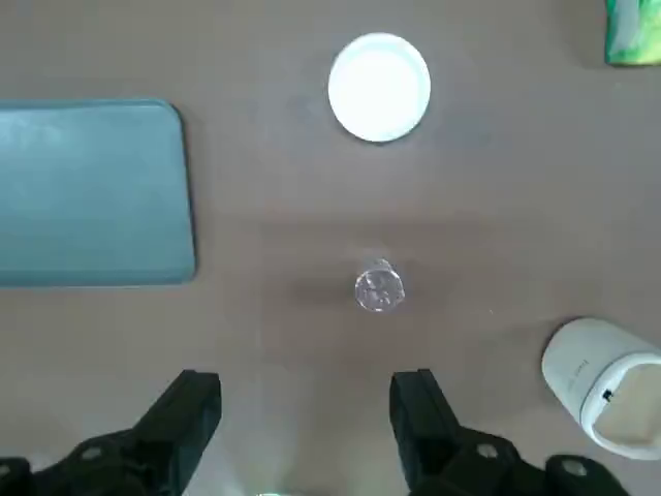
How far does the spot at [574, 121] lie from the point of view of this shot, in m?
around 0.514 meters
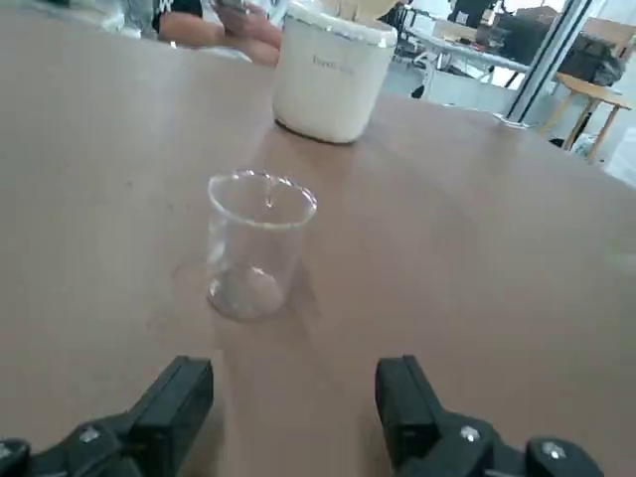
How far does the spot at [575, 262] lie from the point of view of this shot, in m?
around 0.396 meters
